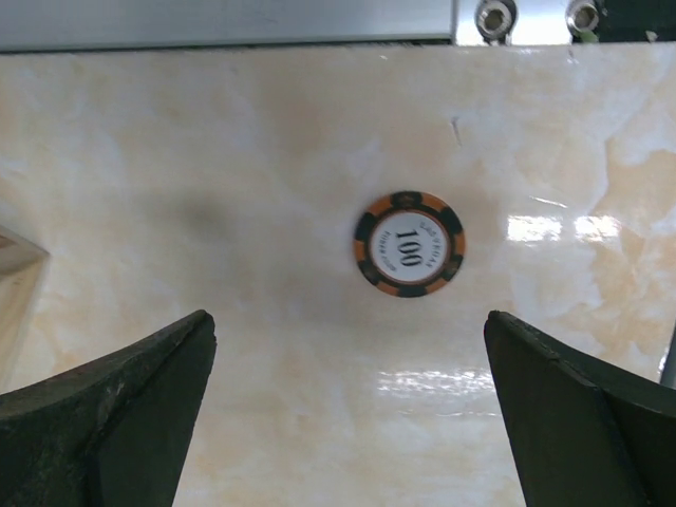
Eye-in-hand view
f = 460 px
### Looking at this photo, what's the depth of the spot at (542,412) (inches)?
roughly 4.0 in

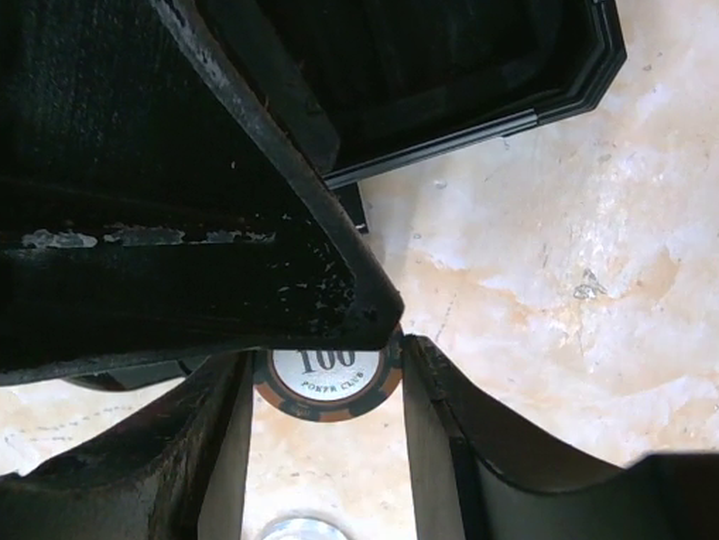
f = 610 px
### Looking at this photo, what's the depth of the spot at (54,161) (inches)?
roughly 3.1 in

